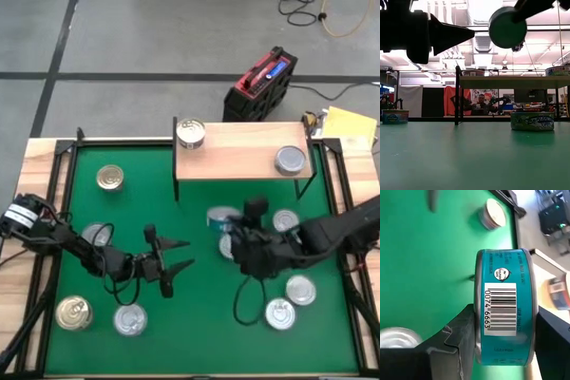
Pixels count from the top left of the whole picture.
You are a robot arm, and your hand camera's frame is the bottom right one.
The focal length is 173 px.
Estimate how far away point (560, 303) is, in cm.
36.4
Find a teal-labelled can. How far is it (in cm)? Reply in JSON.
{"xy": [504, 314], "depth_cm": 8.9}
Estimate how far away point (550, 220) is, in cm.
323.9
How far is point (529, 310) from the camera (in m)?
0.09
